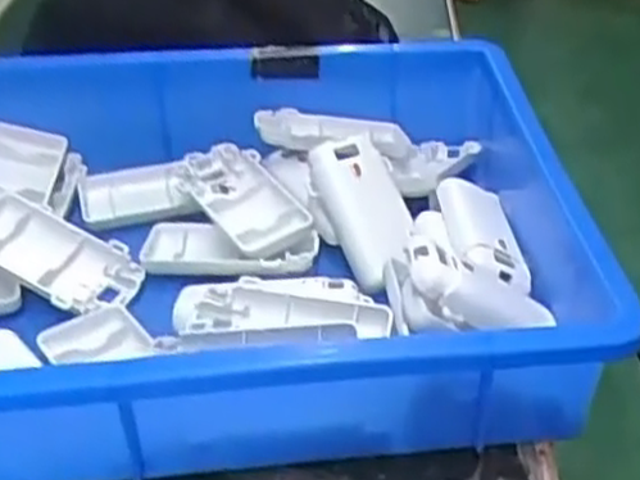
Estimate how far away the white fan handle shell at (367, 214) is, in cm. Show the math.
Endpoints: (316, 145), (384, 288)
True span ≈ 9.0 cm
Apparent span = √((384 − 316)² + (288 − 145)²) = 158 px
Focal length ≈ 920 px
Depth = focal length × true span ÷ apparent span = 920 × 9.0 ÷ 158 = 52.4 cm
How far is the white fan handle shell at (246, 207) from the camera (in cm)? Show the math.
Endpoints: (194, 153), (285, 250)
True span ≈ 7.8 cm
Apparent span = √((285 − 194)² + (250 − 153)²) = 133 px
Depth = focal length × true span ÷ apparent span = 920 × 7.8 ÷ 133 = 54.0 cm
